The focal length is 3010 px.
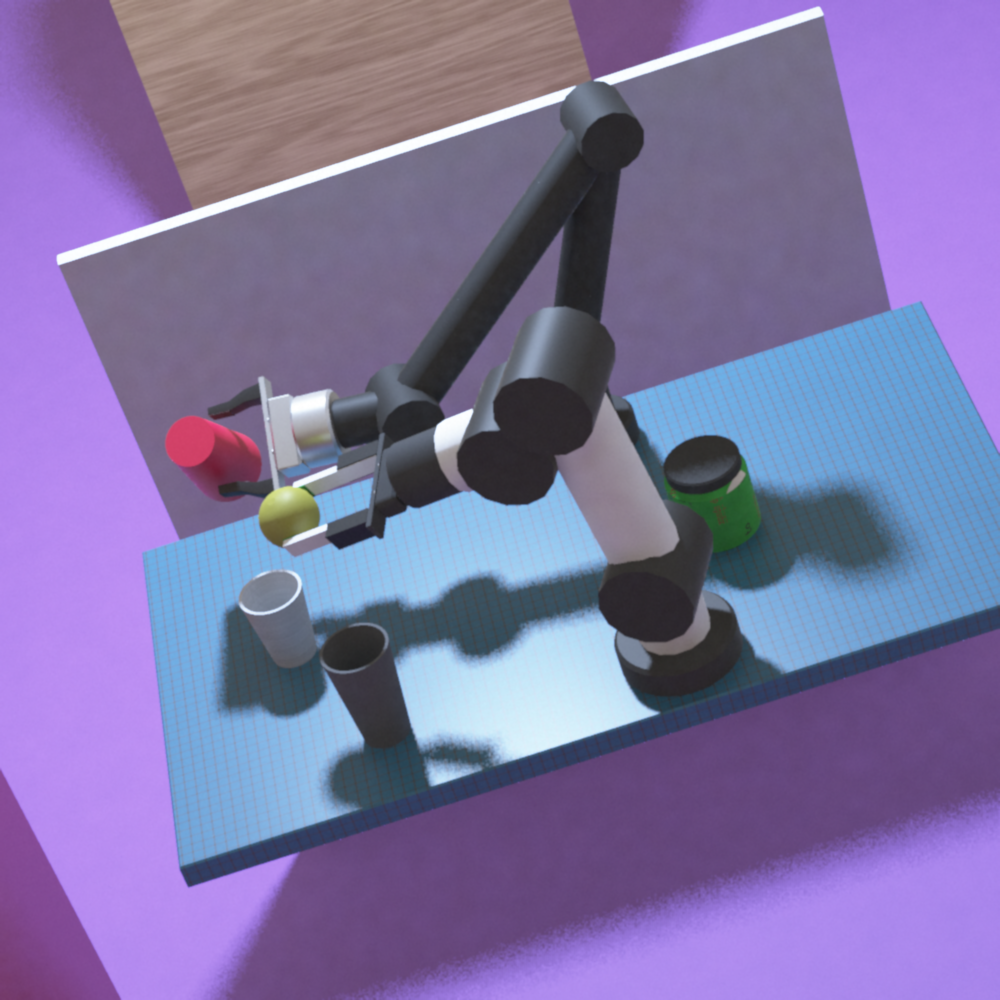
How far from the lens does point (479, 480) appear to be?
279.0 centimetres

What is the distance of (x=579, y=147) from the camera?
298.0 cm

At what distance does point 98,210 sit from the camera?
5419mm

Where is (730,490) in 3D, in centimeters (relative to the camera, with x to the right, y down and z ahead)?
(22.9, -0.9, 299.3)

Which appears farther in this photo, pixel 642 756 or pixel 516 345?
pixel 642 756

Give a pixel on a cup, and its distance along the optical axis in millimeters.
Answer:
(367, 682), 2885 millimeters

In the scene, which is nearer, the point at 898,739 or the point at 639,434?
the point at 639,434

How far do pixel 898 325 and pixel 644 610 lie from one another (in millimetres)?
582

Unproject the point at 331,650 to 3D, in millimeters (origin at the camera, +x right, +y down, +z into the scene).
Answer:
(-164, 146, 2923)

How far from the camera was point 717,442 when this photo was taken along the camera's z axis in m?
3.024

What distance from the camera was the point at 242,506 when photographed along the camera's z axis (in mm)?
3677

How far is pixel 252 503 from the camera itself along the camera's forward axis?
367.7 cm

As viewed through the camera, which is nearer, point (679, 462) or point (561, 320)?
point (561, 320)

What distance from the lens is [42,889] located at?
3476 millimetres

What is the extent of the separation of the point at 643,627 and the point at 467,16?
2.129 metres

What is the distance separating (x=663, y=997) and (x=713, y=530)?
86.1 cm

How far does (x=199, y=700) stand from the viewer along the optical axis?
121.29 inches

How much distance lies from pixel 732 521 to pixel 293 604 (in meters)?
0.449
